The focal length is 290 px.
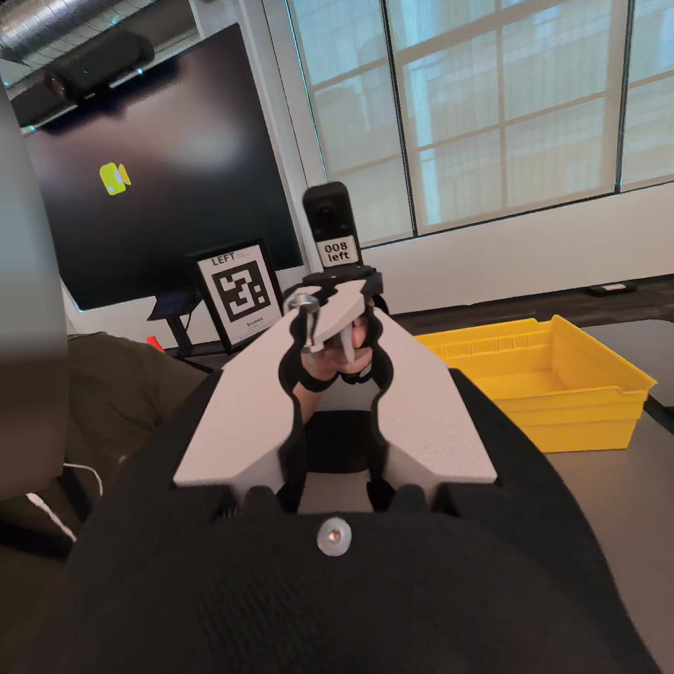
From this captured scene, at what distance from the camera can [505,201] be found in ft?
8.11

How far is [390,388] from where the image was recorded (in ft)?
0.28

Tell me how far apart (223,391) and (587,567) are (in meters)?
0.09

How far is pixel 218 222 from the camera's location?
1487 mm

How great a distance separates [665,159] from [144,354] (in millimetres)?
3484

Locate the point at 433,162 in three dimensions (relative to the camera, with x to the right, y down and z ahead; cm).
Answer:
(83.0, -149.5, 247.9)

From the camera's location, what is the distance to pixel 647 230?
7.445 ft

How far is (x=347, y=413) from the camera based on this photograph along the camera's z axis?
1.739 feet

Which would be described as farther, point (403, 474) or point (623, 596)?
point (623, 596)

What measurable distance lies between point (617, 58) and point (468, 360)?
2992 mm

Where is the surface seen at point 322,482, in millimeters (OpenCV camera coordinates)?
(-21, 209, 426)

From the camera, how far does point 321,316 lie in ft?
0.64

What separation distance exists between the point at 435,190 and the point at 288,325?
2.90m

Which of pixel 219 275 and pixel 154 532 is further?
pixel 219 275

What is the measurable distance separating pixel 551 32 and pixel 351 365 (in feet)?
10.34

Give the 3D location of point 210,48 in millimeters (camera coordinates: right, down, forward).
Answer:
(-519, -1180, 1186)

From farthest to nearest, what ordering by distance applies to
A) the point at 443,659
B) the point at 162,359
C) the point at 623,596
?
the point at 162,359
the point at 623,596
the point at 443,659

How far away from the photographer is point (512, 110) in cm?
222.9

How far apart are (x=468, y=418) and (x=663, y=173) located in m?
3.44

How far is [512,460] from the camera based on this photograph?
2.61 inches

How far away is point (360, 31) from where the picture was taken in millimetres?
2244

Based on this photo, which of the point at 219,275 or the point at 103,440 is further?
the point at 219,275

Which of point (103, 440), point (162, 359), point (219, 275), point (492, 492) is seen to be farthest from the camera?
point (219, 275)
